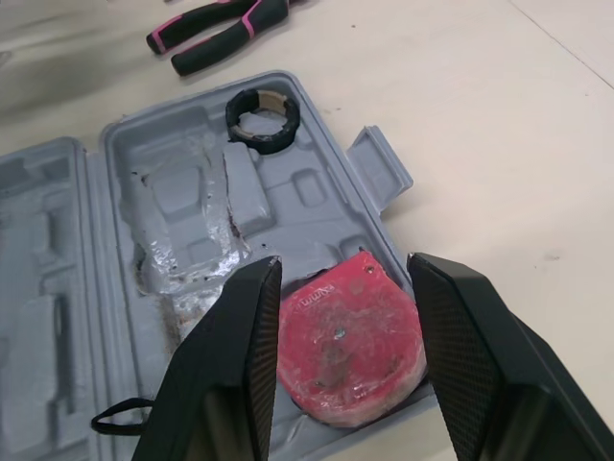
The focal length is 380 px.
Input: The black strap at (103, 427) is how far from the camera? Round it. Write numbers in words.
Output: six inches
Input: Which sits further from the lens, the black tape roll or the pliers?
Output: the pliers
Input: Before I pick it up, is the black tape roll wider than 3 inches? (yes/no)
Output: no
Input: Not the pixel distance, the real one: how far is the black tape roll at (250, 100) from the black strap at (103, 427)? Round it. Write numbers in words.
Output: seven inches
